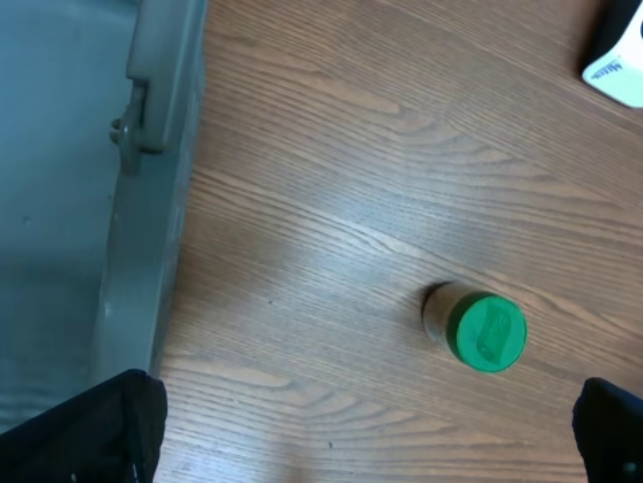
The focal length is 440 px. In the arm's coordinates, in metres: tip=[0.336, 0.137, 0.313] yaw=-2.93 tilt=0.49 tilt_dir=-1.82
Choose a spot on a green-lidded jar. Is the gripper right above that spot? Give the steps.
Green-lidded jar: pixel (476, 324)
Where the gripper would land: (286, 269)
Gap right in the image: about 0.151 m
Gap up in the image: about -0.040 m
Image right, in the arm's axes = (cos(yaw), sin(yaw)) = (cos(-2.93), sin(-2.93)) = (-0.978, -0.210)
Image up, in the arm's axes = (-sin(yaw), cos(yaw)) = (0.210, -0.978)
Move = gap right * image right + gap up * image up = 0.151 * (-0.978, -0.210) + (-0.040) * (0.210, -0.978) = (-0.156, 0.007) m
Target = tip + move = (0.336, 0.137) + (-0.156, 0.007) = (0.180, 0.144) m
Length of the move = sqrt((-0.156)^2 + 0.007^2) = 0.156 m
Lined up (within 0.02 m)? 0.156 >= 0.02, so no
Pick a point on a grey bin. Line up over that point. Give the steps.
Grey bin: pixel (62, 200)
Where the gripper would land: (286, 269)
Gap right in the image: about -0.184 m
Gap up in the image: about 0.060 m
Image right, in the arm's axes = (cos(yaw), sin(yaw)) = (cos(-2.93), sin(-2.93)) = (-0.978, -0.210)
Image up, in the arm's axes = (-sin(yaw), cos(yaw)) = (0.210, -0.978)
Move = gap right * image right + gap up * image up = -0.184 * (-0.978, -0.210) + 0.060 * (0.210, -0.978) = (0.193, -0.020) m
Target = tip + move = (0.336, 0.137) + (0.193, -0.020) = (0.529, 0.117) m
Length of the move = sqrt(0.193^2 + (-0.020)^2) = 0.194 m
Lined up before moving (within 0.02 m)? 0.194 >= 0.02, so no
